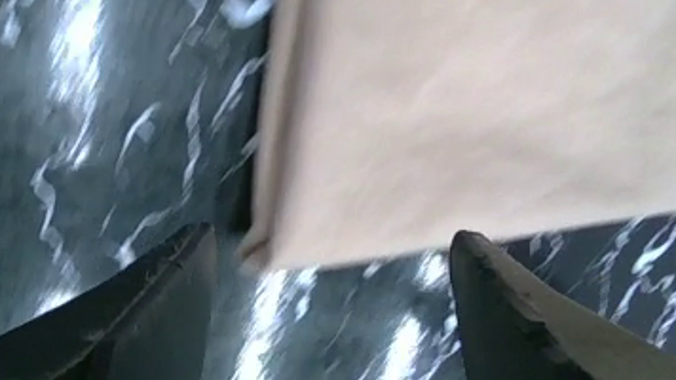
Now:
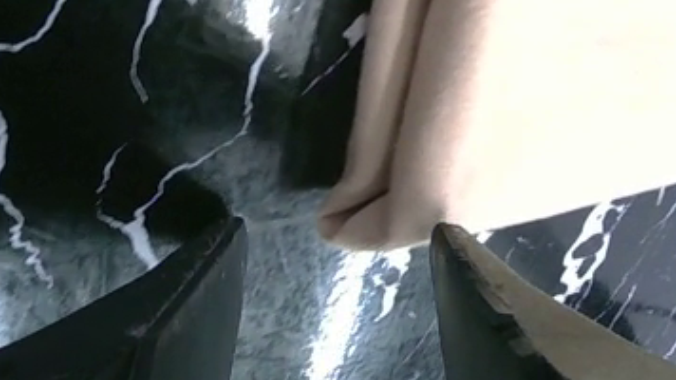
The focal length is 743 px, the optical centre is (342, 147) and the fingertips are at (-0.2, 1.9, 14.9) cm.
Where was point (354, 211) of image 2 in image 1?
[254, 249]
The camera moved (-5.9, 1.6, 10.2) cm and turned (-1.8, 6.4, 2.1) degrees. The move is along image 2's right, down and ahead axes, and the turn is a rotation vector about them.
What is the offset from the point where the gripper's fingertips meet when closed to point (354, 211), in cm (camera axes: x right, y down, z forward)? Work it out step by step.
In image 1: (254, 249)
Lens distortion: small
With the camera's turn undone = (254, 249) rotated by (1.8, -6.4, -2.1) degrees = (172, 232)
Parallax in x = 172 - 354 = -182 px
Pixels from centre = 172 - 342 = -170 px
Depth = (focal length × move right - pixels from centre × move ahead) / parallax = (743 × (-5.9) - (-170) × 10.2) / (-182) = (-4383.7 - (-1734)) / (-182) = -2649.7 / (-182) = 14.6 cm
Right of the camera = (x - centre x) × depth / focal length = (354 - 342) × 14.6 / 743 = 0.2 cm
Down from the camera = (y - centre y) × depth / focal length = (211 - 147) × 14.6 / 743 = 1.3 cm
From the fingertips = (right, down, depth) - fingertips = (0.2, 1.3, 14.6) - (-0.2, 1.9, 14.9) = (0.4, -0.6, -0.3) cm
Between the fingers? yes
